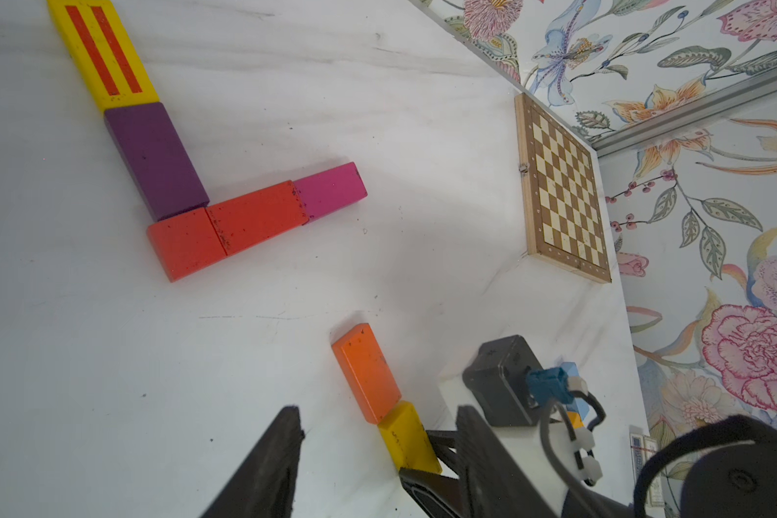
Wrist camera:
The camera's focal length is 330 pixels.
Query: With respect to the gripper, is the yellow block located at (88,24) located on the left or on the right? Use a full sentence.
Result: To bring the tool in line with the yellow block located at (88,24), nudge it left.
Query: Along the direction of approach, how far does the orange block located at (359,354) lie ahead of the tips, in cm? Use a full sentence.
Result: The forward offset of the orange block located at (359,354) from the gripper's fingertips along the approach axis is 11.0 cm.
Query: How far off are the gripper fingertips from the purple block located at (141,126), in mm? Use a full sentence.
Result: The purple block located at (141,126) sits 190 mm from the gripper's fingertips.
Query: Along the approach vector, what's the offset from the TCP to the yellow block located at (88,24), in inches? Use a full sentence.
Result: Moving straight along its axis, the tool tip reaches the level of the yellow block located at (88,24) after 5.6 in.
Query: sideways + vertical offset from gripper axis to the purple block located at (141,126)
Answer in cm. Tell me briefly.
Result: Go 13.1 cm to the left and 5.9 cm up.
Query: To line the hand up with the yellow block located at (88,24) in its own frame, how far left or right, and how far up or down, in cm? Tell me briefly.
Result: Shift 15.5 cm to the left and 10.5 cm up.
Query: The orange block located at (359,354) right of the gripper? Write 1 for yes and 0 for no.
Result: 0
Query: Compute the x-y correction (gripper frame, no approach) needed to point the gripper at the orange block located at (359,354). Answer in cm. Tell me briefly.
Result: It's 1.4 cm to the left and 8.4 cm down.
